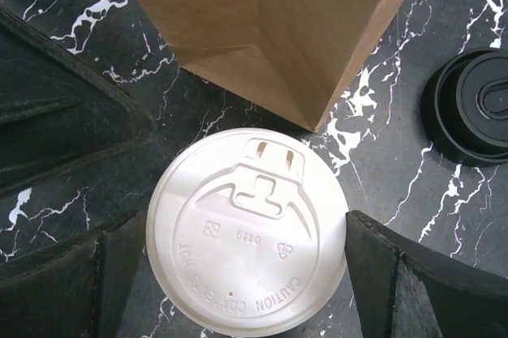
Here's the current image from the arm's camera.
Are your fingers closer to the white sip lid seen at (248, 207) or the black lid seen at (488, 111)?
white sip lid
